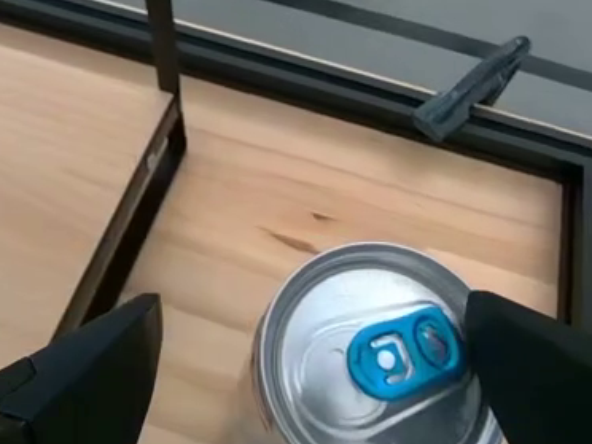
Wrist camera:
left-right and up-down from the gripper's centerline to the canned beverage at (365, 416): 8 millimeters to the right / 18 millimeters down
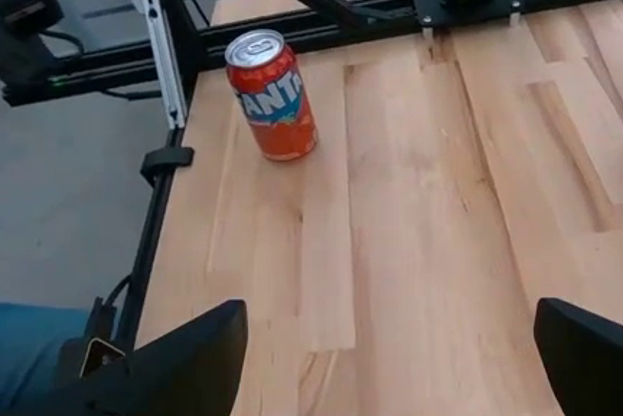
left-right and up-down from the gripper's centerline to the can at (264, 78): 90 millimeters to the left / 40 millimeters up
